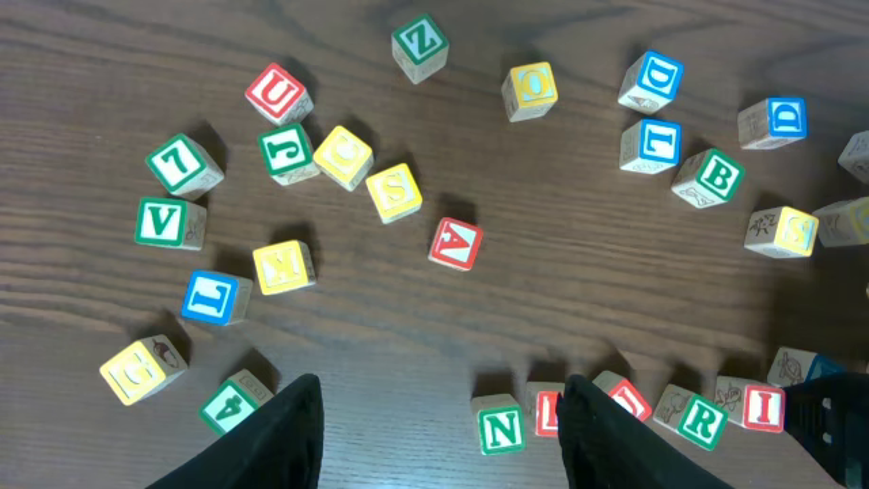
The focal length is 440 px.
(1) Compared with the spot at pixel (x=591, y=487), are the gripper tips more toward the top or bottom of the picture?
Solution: Top.
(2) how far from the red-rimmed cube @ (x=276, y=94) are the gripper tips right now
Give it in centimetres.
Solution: 26.3 cm.
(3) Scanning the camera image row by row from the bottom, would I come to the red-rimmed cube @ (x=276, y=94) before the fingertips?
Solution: No.
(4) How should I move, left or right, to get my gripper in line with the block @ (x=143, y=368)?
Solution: Left.
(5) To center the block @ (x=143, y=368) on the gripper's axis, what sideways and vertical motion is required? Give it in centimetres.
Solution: 18.4 cm left / 11.8 cm down.
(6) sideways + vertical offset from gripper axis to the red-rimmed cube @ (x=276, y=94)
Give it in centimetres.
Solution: 10.8 cm left / 3.3 cm up.
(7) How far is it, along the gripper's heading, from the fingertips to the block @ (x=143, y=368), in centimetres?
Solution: 14.0 cm.
